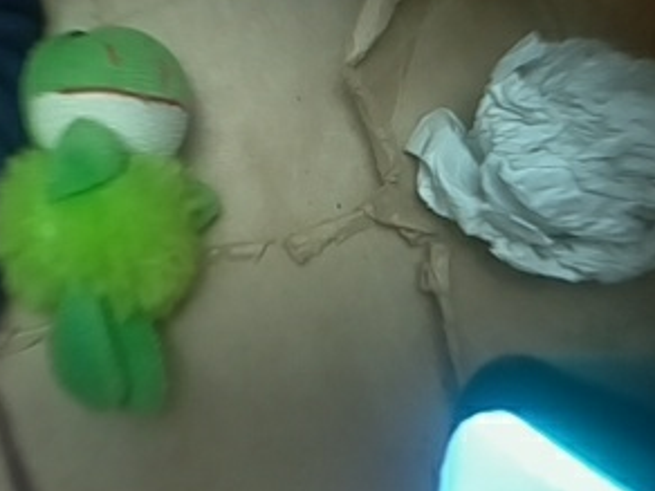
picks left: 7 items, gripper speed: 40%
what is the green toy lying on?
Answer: a flat brown surface
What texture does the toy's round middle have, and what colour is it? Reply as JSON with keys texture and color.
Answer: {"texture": "fuzzy", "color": "lime green"}
Is the point at [7, 52] or the point at [451, 104] the nearer one? Reply in plain English.
Answer: The point at [7, 52] sits closer.
Tell me the distance from the viewpoint to the point at [178, 350]. No need to be exact. Reply in plain English.
Answer: Maybe 6 inches.
Which is further into the scene, the point at [216, 167] or the green animal at [95, 225]? Reply in plain English.
Answer: That would be the point at [216, 167].
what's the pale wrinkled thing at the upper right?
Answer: It looks like a crumpled ball of thin paper or tissue.
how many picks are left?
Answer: 7 items
